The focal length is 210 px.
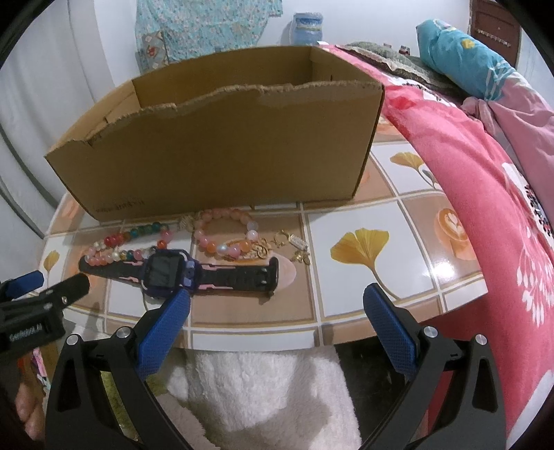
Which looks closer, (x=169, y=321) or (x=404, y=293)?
(x=169, y=321)

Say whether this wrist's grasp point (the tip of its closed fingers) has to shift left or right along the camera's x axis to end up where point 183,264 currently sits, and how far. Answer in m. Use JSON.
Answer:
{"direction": "left", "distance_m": 0.072}

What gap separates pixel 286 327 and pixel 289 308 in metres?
0.014

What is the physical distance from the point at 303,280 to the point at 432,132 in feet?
0.920

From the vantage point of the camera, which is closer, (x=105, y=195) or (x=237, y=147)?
(x=237, y=147)

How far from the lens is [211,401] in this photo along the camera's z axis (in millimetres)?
110

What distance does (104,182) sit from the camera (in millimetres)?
146

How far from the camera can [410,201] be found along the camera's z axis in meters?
0.179

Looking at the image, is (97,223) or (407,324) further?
(97,223)

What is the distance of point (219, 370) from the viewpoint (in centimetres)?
12.3

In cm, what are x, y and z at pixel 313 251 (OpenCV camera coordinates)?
(3.1, 1.8, 17.0)

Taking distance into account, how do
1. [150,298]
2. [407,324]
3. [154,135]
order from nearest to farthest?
1. [407,324]
2. [154,135]
3. [150,298]

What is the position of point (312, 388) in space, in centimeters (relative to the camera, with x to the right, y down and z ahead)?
(2.5, 10.7, 11.2)

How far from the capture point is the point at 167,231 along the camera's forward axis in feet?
0.602

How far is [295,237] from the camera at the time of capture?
0.177 meters

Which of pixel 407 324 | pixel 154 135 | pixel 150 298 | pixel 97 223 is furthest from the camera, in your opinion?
pixel 97 223

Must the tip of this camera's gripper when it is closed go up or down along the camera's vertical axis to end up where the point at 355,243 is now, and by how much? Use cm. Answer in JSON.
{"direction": "up", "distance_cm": 2.4}

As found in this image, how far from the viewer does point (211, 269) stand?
0.518 feet

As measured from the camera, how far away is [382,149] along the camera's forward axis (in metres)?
0.231

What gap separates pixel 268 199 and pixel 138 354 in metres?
0.157

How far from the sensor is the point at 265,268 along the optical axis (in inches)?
5.95

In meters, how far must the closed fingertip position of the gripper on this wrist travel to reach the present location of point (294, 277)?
0.032

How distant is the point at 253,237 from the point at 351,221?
8.7 centimetres

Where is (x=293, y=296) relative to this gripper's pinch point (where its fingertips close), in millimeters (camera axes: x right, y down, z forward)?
(13, 13, 21)

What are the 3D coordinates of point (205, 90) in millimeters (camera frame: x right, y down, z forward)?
(-110, -219, 273)

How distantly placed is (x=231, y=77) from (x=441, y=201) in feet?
1.077

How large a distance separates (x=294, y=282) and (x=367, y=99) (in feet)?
0.459
